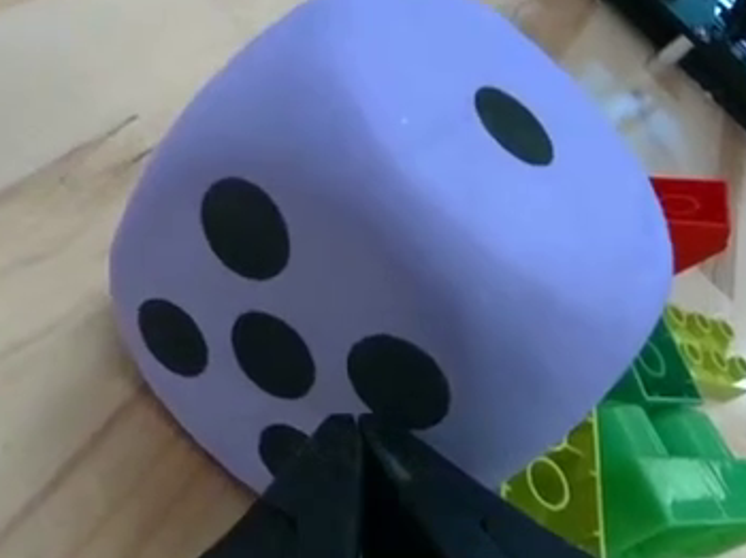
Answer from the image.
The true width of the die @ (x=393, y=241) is 9.9 cm.
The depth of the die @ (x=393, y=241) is 9.4 cm.
